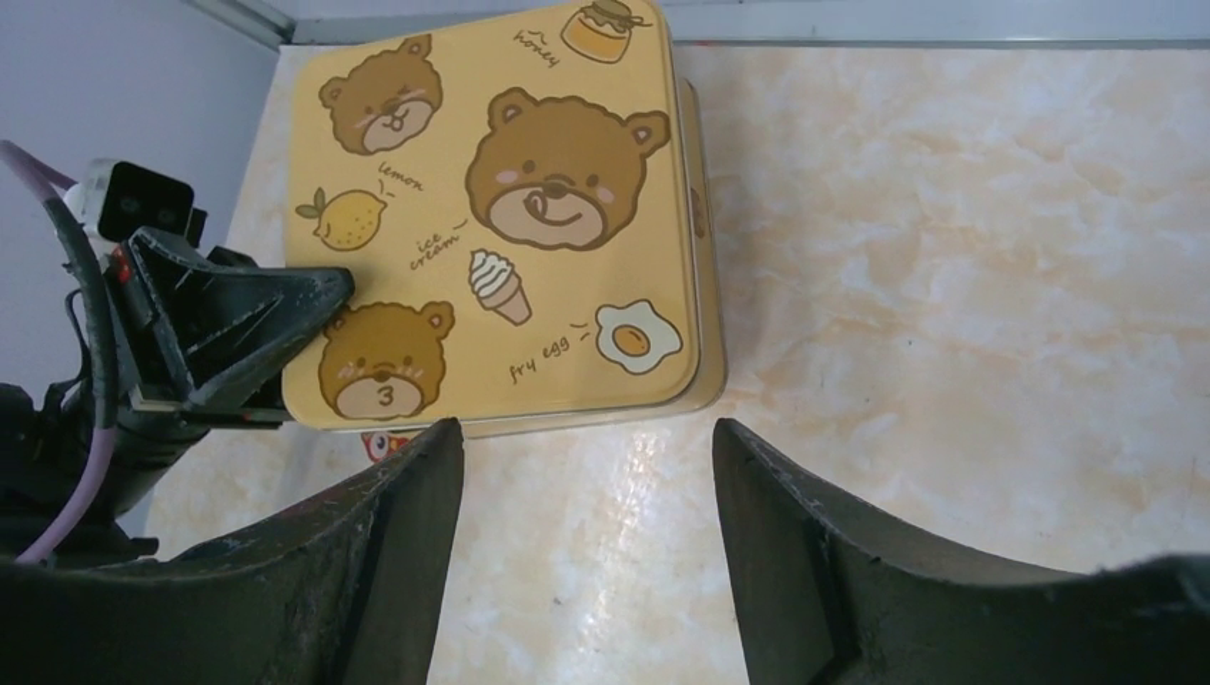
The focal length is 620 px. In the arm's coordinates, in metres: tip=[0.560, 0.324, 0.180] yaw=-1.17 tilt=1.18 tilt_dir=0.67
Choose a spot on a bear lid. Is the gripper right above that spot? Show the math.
Bear lid: at (500, 214)
Going straight down, the gripper lands at: (774, 460)
Error right in the image: about -0.079 m
Error up in the image: about 0.096 m
Image right, in the arm's axes = (cos(yaw), sin(yaw)) = (cos(-1.17), sin(-1.17)) = (0.390, -0.921)
Image up, in the arm's axes = (-sin(yaw), cos(yaw)) = (0.921, 0.390)
Move = error right * image right + error up * image up = -0.079 * (0.390, -0.921) + 0.096 * (0.921, 0.390) = (0.058, 0.110) m
Target = tip + move = (0.560, 0.324) + (0.058, 0.110) = (0.618, 0.434) m
Length of the move = sqrt(0.058^2 + 0.110^2) = 0.124 m
Lined up (within 0.02 m)? 0.124 >= 0.02, so no
